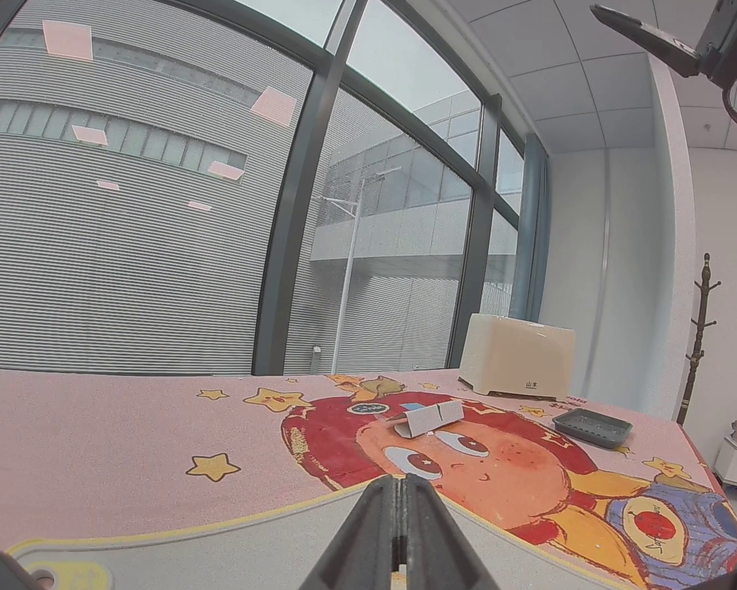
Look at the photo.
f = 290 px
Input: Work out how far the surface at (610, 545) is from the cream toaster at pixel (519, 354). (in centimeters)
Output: 44 centimeters
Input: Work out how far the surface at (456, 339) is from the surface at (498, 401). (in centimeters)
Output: 167 centimeters
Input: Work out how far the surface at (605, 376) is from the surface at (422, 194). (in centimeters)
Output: 219 centimeters
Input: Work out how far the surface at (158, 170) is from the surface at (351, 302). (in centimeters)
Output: 100 centimeters
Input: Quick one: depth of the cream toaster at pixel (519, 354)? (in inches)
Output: 20 inches
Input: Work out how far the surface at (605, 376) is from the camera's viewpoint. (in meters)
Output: 2.01 meters
